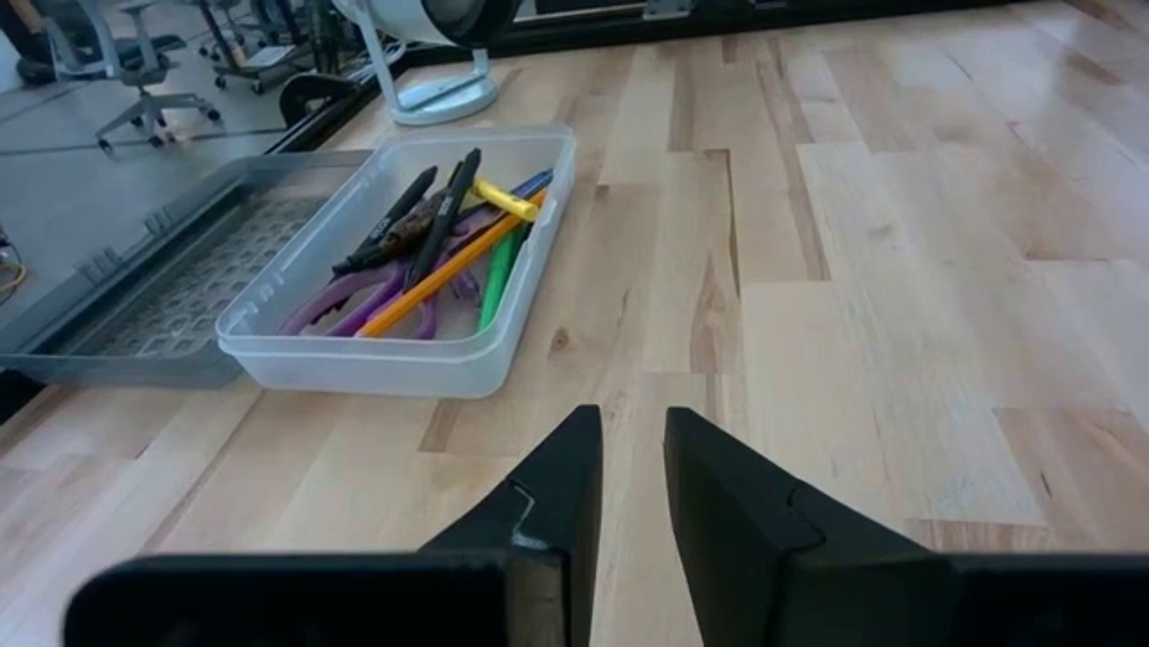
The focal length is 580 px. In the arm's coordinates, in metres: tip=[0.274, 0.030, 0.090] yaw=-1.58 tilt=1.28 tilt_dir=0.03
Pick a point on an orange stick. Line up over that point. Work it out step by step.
Orange stick: at (421, 293)
Going straight down, the gripper lands: below the picture
Gap right in the picture ≈ -0.101 m
Gap up in the picture ≈ 0.167 m
Picture right, in the arm's axes = (cos(yaw), sin(yaw)) = (cos(-1.58), sin(-1.58)) = (-0.009, -1.000)
Picture up, in the arm's axes = (-sin(yaw), cos(yaw)) = (1.000, -0.009)
Move = gap right × picture right + gap up × picture up = -0.101 × (-0.009, -1.000) + 0.167 × (1.000, -0.009) = (0.168, 0.099) m
New position = tip + move = (0.274, 0.030) + (0.168, 0.099) = (0.442, 0.129) m
Distance to move = √(0.168² + 0.099²) = 0.195 m
Lined up already (within 0.02 m)? 0.195 ≥ 0.02, so no
